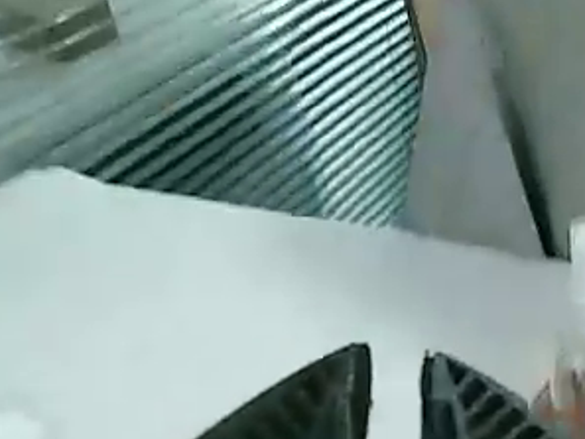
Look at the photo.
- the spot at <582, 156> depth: 51.6 centimeters
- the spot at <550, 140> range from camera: 52.9 centimeters
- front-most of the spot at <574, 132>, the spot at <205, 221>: the spot at <574, 132>
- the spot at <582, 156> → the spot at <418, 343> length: 15.0 centimeters
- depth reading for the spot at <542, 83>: 50.8 centimeters
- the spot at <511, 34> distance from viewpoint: 50.6 centimeters
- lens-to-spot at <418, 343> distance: 51.1 centimeters
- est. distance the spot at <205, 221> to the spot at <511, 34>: 28.6 centimeters
